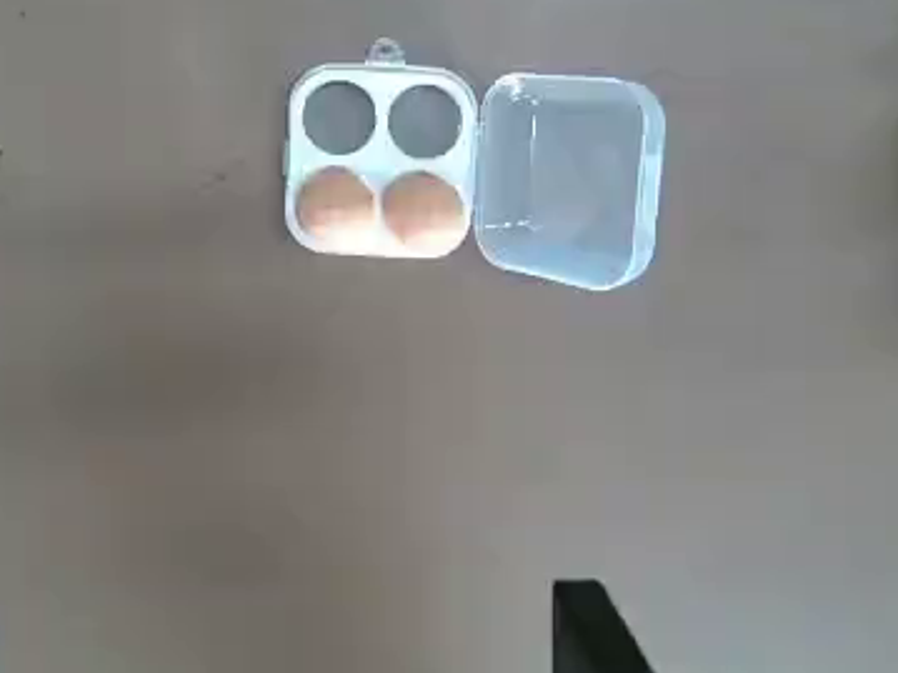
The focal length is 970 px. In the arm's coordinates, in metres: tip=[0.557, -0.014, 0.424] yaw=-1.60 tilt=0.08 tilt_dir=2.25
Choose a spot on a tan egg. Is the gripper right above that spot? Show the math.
Tan egg: pixel (421, 208)
Where the gripper would land: (358, 233)
Error right in the picture ~ 0.034 m
Error up in the picture ~ 0.013 m
Picture right, in the arm's axes = (cos(yaw), sin(yaw)) = (cos(-1.60), sin(-1.60)) = (-0.029, -1.000)
Picture up, in the arm's axes = (-sin(yaw), cos(yaw)) = (1.000, -0.029)
Move = error right * picture right + error up * picture up = 0.034 * (-0.029, -1.000) + 0.013 * (1.000, -0.029) = (0.012, -0.034) m
Goal = tip + move = (0.557, -0.014) + (0.012, -0.034) = (0.569, -0.048) m
Distance to move = sqrt(0.012**2 + (-0.034)**2) = 0.036 m
Lined up (within 0.02 m)? 0.036 >= 0.02, so no
